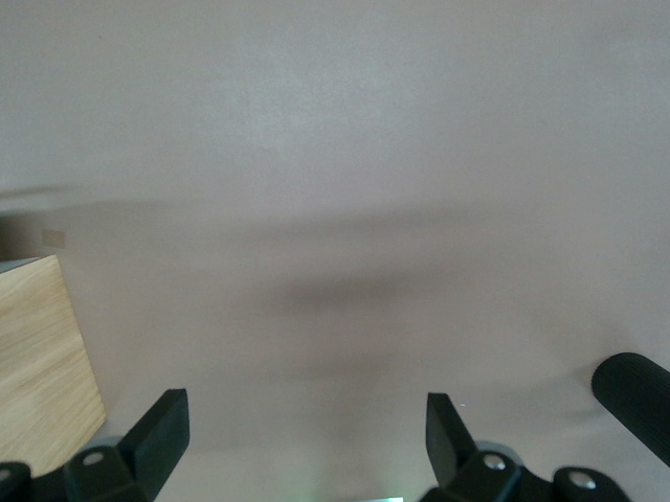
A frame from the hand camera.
Camera-to-spot at (146,56) range? No need to be exact.
=> The camera's distance to the spot at (146,56) comes out to 0.47 m.
How much distance separates the camera from the spot at (214,278)? No need to be exact.
=> In this image, the depth of the spot at (214,278) is roughly 0.54 m.
What's the length of the vector from the spot at (35,430) to the spot at (332,100)? No need to be exact.
=> The straight-line distance between the spot at (35,430) and the spot at (332,100) is 0.52 m.
Depth of the spot at (332,100) from the viewer? No need to be exact.
=> The camera is separated from the spot at (332,100) by 0.48 m.
Is the spot at (35,430) in excess of 0.97 m from the lens? True or false?
=> False
Guess how far the spot at (620,188) is from the lens. No need to be exact.
=> Relative to the camera, the spot at (620,188) sits at a depth of 0.51 m.
How far would I have to move to get from the spot at (583,260) to the spot at (259,287) in a straight line? No need to be exact.
=> Measured in 3D, the distance from the spot at (583,260) to the spot at (259,287) is 0.43 m.
